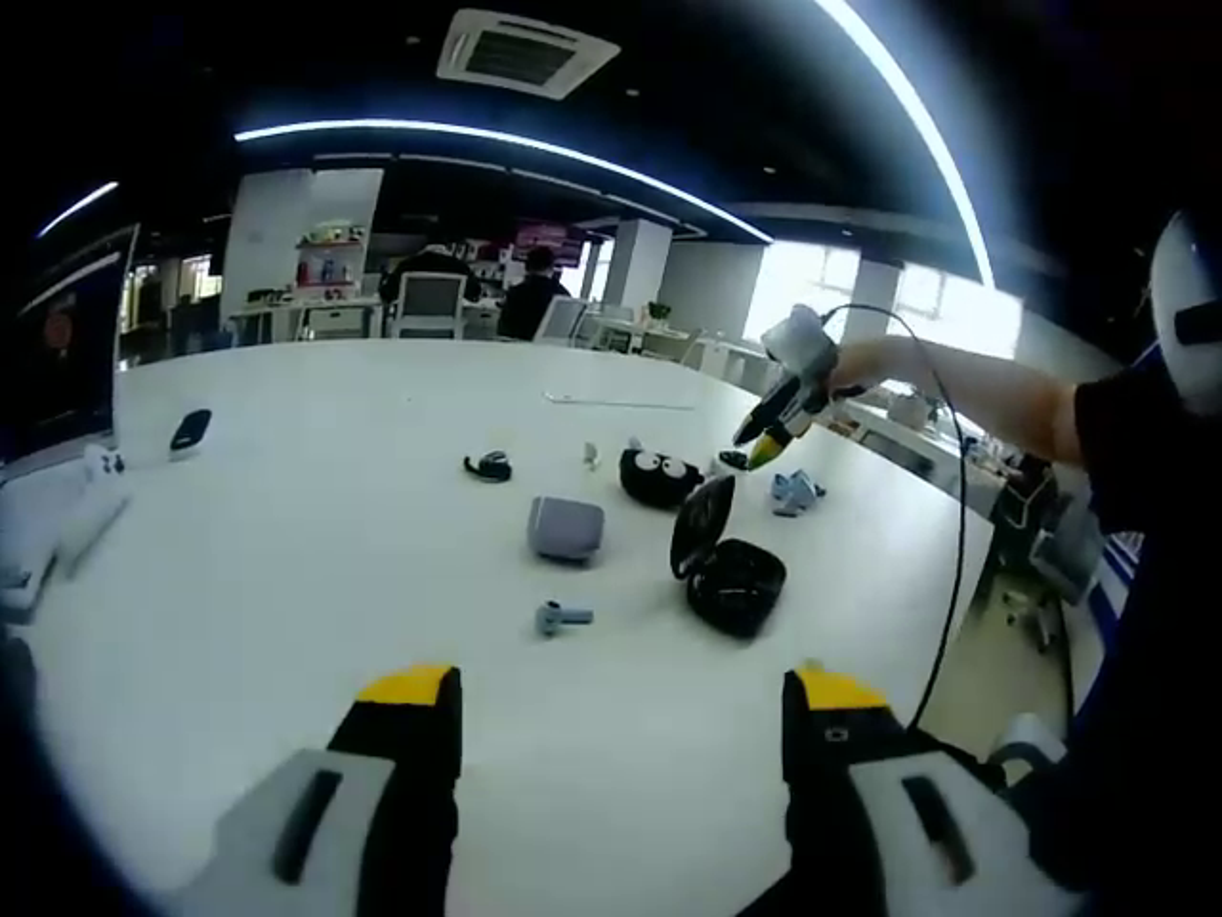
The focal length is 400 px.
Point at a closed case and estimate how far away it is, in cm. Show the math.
Position in the image: (566, 530)
Edge pixels: (527, 524), (602, 536)
Size in pixels = √((602 − 527)² + (536 − 524)²) = 76 px
True size ≈ 4.8 cm
Distance = focal length × true size / size in pixels = 400 × 4.8 / 76 = 25.3 cm
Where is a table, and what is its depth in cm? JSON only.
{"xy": [289, 574], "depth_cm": 17.1}
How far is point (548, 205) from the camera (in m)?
5.478
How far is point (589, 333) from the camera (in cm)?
451.2
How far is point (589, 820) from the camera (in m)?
0.110
